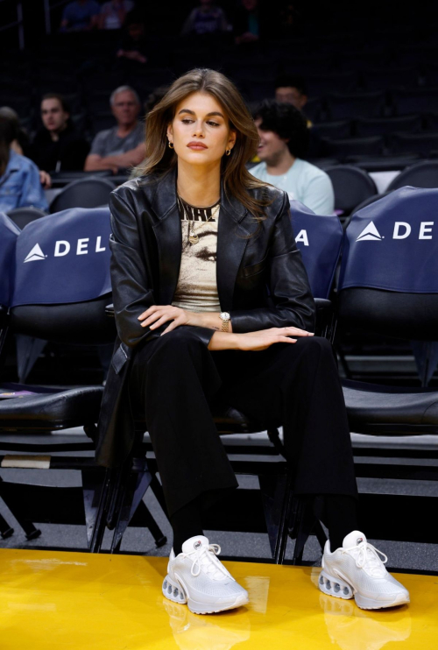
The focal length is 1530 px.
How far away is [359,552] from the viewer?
117 inches

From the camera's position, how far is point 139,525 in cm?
420

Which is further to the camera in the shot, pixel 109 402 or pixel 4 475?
pixel 4 475

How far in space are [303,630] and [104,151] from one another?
7767 millimetres

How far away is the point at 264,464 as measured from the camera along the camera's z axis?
3609 mm

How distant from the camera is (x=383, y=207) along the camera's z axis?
459 cm

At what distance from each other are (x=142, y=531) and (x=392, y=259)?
1164 millimetres

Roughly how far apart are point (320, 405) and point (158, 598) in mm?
514

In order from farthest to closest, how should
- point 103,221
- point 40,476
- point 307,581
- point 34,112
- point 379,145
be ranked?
point 34,112 > point 379,145 > point 40,476 > point 103,221 > point 307,581

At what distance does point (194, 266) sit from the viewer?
376cm

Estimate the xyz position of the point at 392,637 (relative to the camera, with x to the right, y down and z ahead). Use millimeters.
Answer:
(305, 551, 2699)

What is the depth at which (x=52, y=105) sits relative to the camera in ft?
34.3

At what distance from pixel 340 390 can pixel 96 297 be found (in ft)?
5.31

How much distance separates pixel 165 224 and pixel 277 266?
0.97 ft

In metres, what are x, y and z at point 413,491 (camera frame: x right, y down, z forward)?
(0.66, 0.56, 5.19)

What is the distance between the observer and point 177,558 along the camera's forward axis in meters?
3.01

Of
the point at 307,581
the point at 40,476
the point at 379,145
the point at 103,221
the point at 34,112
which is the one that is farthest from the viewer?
the point at 34,112

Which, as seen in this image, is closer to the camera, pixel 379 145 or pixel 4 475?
pixel 4 475

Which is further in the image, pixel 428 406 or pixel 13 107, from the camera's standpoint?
pixel 13 107

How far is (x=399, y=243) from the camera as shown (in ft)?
14.6

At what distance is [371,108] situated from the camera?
12398mm

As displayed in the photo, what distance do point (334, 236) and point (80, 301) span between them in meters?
0.81

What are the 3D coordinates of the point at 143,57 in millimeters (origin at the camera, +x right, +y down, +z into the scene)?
(-758, -2676, 15297)
